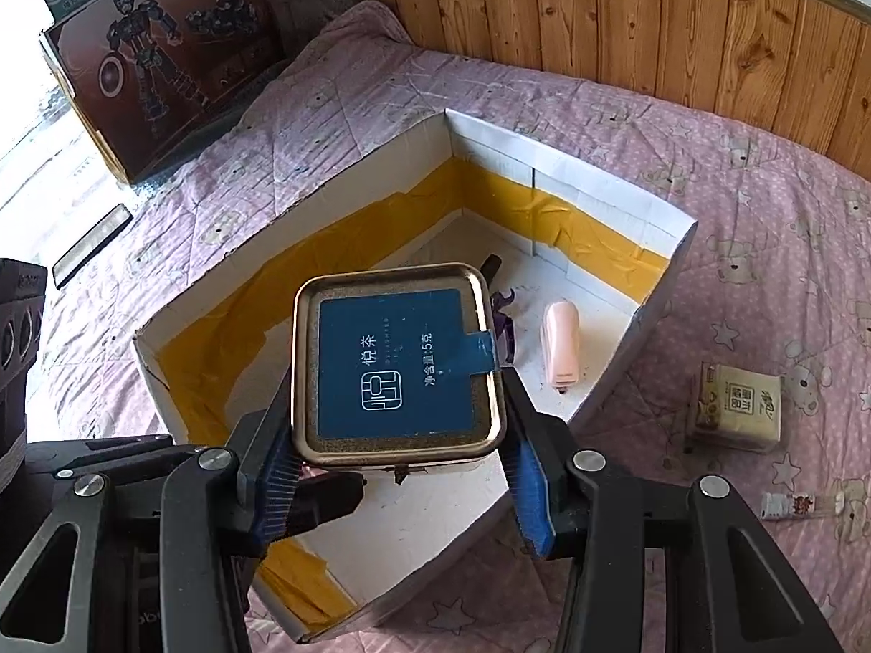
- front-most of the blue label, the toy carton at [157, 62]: blue label
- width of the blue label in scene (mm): 40
